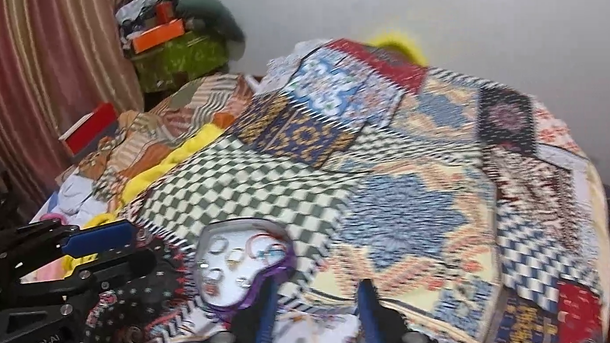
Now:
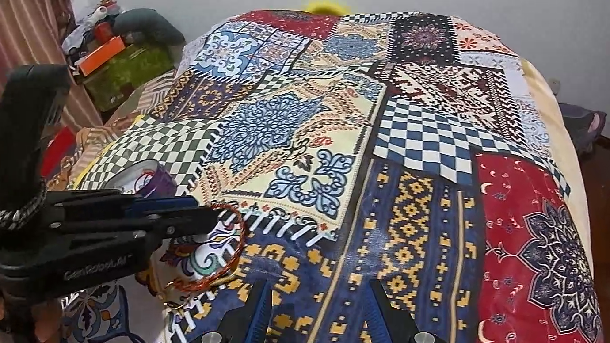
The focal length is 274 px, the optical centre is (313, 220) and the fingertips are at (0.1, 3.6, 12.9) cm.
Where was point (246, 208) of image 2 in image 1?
[416, 326]
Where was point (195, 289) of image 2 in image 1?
out of view
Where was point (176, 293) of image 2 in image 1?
out of view
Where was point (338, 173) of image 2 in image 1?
[483, 300]
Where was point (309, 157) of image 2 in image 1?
[466, 282]
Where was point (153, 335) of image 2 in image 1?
out of view
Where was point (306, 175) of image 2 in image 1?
[462, 300]
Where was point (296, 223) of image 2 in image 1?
out of view
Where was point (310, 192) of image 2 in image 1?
[465, 317]
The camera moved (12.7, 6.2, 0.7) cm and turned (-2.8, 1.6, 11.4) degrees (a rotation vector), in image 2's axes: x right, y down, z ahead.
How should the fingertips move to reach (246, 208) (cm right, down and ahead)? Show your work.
Same point in image 1: (416, 326)
Lens distortion: too large to triangulate
Depth ~ 17.7 cm
Right of the camera = (x - centre x) * depth / focal length = (246 - 313) * 17.7 / 274 = -4.3 cm
Down from the camera = (y - centre y) * depth / focal length = (208 - 220) * 17.7 / 274 = -0.8 cm
From the fingertips = (right, down, depth) - fingertips = (-4.3, -0.8, 17.7) - (0.1, 3.6, 12.9) = (-4.4, -4.4, 4.8) cm
Between the fingers? no
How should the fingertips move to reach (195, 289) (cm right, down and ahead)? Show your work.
Same point in image 1: out of view, so can't triangulate
Depth ~ 14.8 cm
Right of the camera ~ -7.0 cm
Down from the camera ~ 4.1 cm
From the fingertips = (right, down, depth) - fingertips = (-7.0, 4.1, 14.8) - (0.1, 3.6, 12.9) = (-7.1, 0.5, 1.9) cm
Between the fingers? no
